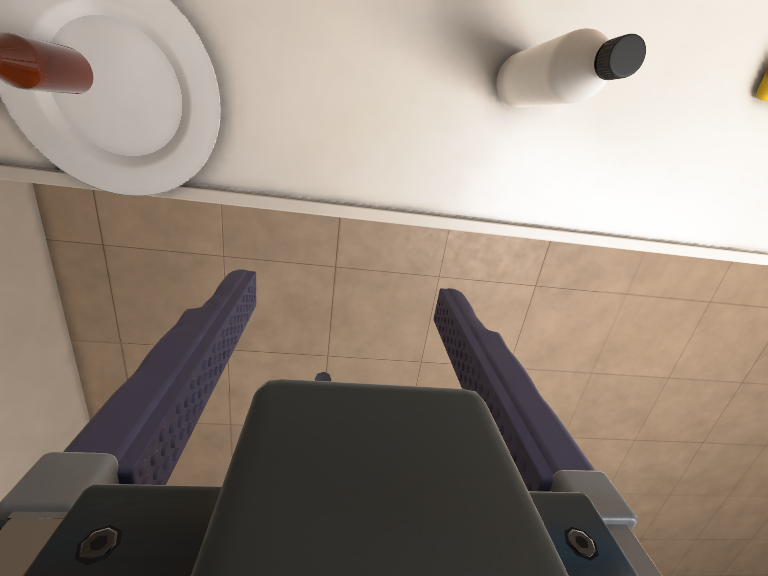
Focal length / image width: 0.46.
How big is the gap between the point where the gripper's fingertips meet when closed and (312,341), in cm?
157.8

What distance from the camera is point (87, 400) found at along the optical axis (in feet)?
5.67

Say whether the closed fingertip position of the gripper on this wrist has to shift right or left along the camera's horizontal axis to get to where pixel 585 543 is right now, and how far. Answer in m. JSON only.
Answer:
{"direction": "right", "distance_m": 0.046}

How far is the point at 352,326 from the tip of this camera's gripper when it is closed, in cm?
152.7

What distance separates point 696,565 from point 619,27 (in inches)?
153.61

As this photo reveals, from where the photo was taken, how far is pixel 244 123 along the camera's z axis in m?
0.50

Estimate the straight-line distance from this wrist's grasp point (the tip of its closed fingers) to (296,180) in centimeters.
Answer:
41.8

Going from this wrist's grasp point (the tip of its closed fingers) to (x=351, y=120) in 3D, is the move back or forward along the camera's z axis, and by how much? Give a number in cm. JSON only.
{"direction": "forward", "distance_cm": 34.3}

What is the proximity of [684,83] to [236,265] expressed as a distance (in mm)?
1443

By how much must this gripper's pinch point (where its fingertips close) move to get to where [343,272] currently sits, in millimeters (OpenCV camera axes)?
(-156, -69, 1400)

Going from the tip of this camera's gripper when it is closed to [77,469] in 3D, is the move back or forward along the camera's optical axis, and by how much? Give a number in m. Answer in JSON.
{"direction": "back", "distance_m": 0.104}

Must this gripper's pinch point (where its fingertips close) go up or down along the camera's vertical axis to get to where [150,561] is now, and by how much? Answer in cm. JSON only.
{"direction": "down", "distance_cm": 3.1}

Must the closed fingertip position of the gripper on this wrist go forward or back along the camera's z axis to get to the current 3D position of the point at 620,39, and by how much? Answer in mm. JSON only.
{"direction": "forward", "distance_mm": 135}

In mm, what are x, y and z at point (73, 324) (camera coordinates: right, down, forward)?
(-1312, 154, 1565)

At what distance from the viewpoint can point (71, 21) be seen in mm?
437

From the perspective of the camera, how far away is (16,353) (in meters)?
1.32

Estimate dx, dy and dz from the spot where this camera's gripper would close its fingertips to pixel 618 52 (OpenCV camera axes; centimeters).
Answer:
(21.0, -19.9, 13.9)

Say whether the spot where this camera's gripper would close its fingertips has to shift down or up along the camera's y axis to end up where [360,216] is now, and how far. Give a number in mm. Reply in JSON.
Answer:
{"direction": "up", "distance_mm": 111}

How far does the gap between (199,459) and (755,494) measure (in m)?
3.51

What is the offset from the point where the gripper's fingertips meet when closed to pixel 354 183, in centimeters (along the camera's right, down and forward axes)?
(-2.8, -15.8, 37.9)
